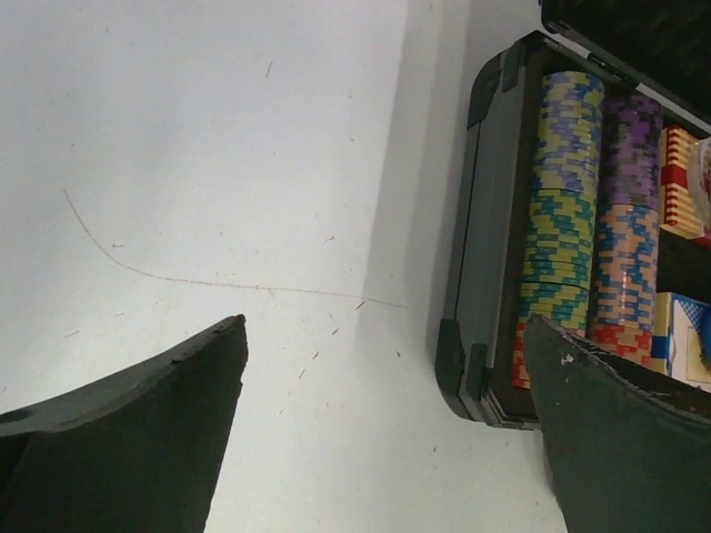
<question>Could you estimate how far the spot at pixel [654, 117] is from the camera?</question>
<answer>~26.0 cm</answer>
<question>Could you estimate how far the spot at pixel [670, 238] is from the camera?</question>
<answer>~28.1 cm</answer>
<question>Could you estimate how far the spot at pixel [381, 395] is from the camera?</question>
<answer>~25.1 cm</answer>
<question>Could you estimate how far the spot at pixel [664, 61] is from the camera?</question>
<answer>~27.8 cm</answer>
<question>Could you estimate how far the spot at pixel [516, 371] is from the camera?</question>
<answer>~22.2 cm</answer>
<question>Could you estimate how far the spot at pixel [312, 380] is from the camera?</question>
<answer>~23.6 cm</answer>
